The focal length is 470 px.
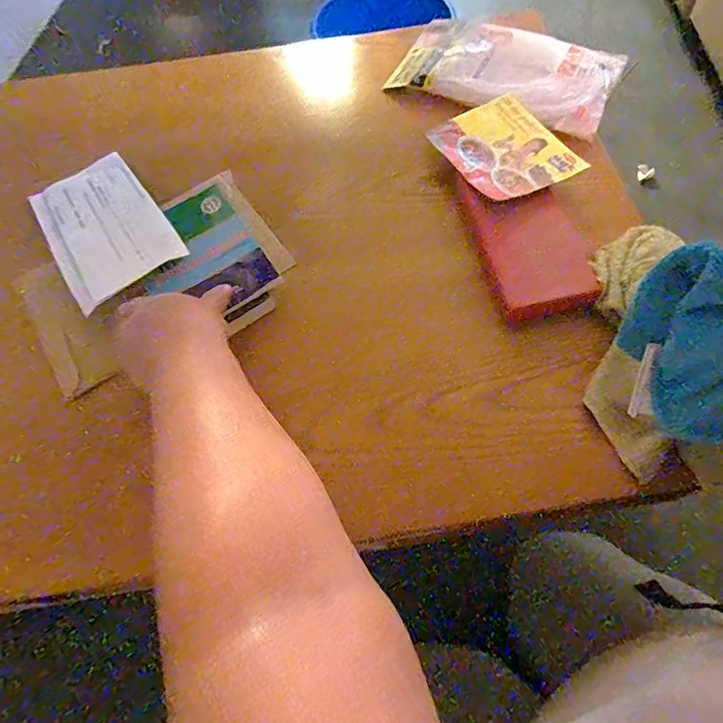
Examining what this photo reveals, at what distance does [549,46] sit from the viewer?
503 mm

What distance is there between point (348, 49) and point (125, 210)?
34.9 cm

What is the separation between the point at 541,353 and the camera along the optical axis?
37.7 cm

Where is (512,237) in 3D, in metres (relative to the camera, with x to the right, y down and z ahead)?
(0.135, -0.112, 0.405)

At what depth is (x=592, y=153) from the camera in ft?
1.50

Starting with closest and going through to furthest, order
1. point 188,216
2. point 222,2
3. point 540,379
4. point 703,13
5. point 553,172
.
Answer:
point 540,379
point 553,172
point 188,216
point 703,13
point 222,2

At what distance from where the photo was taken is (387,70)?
21.62 inches

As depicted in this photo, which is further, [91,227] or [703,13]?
[703,13]

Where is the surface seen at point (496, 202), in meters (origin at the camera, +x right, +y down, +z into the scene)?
(0.123, -0.147, 0.413)

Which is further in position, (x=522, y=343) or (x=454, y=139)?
(x=454, y=139)

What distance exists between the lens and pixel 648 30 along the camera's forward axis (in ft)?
3.67

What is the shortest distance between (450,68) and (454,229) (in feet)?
0.72

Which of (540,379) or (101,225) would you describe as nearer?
(540,379)

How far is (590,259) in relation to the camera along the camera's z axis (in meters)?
0.39

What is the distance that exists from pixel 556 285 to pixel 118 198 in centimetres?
43.1

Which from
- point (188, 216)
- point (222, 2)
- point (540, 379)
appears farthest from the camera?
point (222, 2)

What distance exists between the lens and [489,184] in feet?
1.39

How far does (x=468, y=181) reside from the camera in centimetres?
43.1

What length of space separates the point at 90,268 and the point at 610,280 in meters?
0.45

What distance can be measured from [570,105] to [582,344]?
0.28 metres

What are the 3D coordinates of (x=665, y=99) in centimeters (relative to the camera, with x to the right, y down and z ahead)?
(81.7, -70.7, 116.9)

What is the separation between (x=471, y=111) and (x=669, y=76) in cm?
99.1

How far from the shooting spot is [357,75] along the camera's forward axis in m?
0.56
